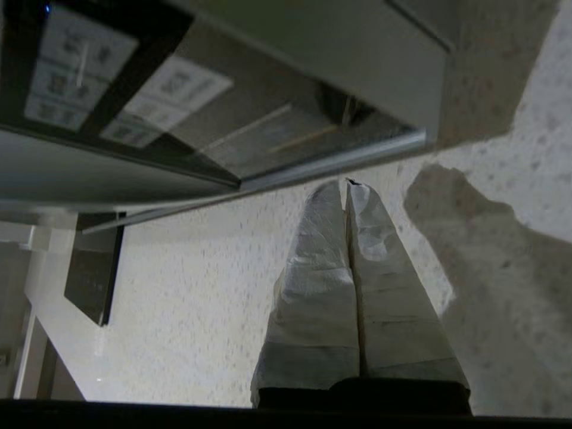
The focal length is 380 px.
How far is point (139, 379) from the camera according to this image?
32.8cm

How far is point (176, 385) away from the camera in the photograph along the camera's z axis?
264 millimetres

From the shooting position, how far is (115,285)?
433mm

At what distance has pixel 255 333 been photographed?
0.19m

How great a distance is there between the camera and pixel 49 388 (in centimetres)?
115.3

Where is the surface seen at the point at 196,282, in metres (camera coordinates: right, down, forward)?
(-0.059, 0.044, 0.254)

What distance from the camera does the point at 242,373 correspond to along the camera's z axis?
197mm

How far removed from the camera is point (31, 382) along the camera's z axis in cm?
113.4

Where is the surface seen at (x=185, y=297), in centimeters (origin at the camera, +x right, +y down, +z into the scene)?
(-6.9, 5.7, 26.6)

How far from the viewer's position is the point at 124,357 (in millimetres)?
375

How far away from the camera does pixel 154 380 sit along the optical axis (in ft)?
0.98
